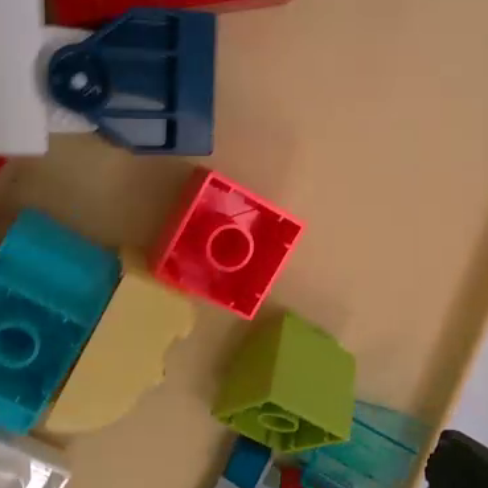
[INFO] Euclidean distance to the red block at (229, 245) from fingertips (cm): 7.2
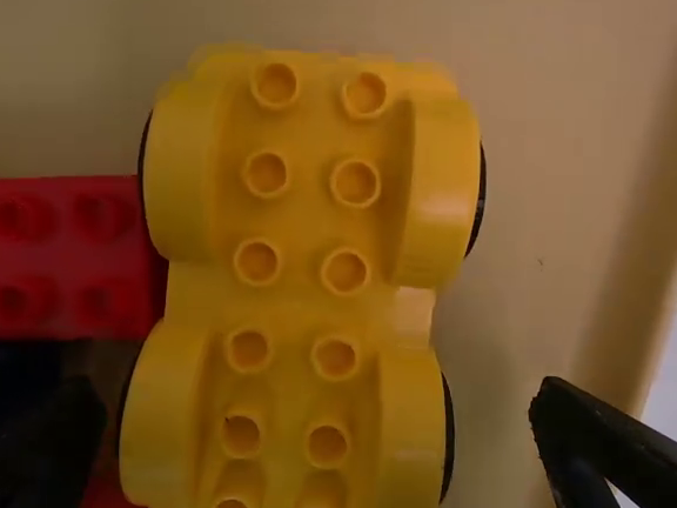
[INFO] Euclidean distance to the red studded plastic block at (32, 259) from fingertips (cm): 6.2
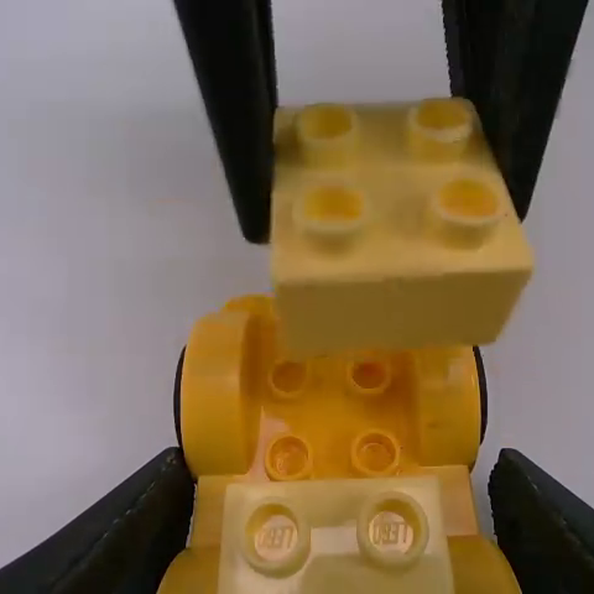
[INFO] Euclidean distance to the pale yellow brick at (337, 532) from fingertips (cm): 2.4
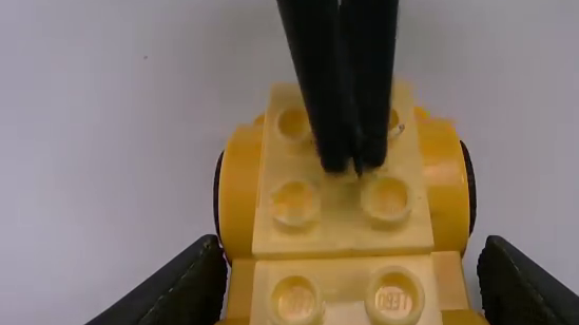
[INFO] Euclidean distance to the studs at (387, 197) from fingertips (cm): 2.6
